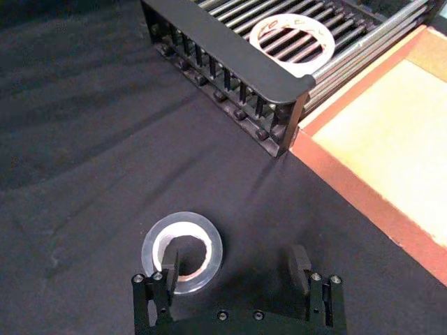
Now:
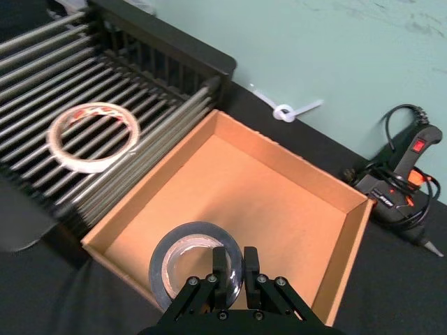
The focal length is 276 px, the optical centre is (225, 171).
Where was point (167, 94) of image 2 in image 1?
[356, 14]
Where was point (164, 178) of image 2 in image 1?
[359, 90]
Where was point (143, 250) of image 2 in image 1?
[335, 152]
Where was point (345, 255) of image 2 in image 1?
out of view
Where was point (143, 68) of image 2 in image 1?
out of view
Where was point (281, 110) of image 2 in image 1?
out of view
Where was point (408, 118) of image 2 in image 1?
out of view
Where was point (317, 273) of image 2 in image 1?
out of view
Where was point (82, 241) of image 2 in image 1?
[299, 124]
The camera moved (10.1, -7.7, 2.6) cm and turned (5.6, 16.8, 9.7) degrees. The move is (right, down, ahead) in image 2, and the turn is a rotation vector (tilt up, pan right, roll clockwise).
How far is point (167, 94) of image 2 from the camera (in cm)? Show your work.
Match in image 1: (356, 14)
Lens distortion: small
With the camera's turn undone = (356, 14) rotated by (-5.6, -16.8, -9.7) degrees = (241, 47)
Shift in x = 241 - 167 = 74 px
Pixels from centre = 241 - 225 = 16 px
Depth = (focal length * move right - pixels from centre * move ahead) / shift = (276 * 10.1 - 16 * 2.6) / 74 = (2787.6 - 41.6) / 74 = 2746 / 74 = 37.1 cm
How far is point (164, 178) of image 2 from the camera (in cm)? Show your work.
Match in image 1: (359, 90)
Lens distortion: small
With the camera's turn undone = (359, 90) rotated by (-5.6, -16.8, -9.7) degrees = (256, 111)
Shift in x = 256 - 164 = 92 px
Pixels from centre = 256 - 225 = 31 px
Depth = (focal length * move right - pixels from centre * move ahead) / shift = (276 * 10.1 - 31 * 2.6) / 92 = (2787.6 - 80.6) / 92 = 2707 / 92 = 29.4 cm
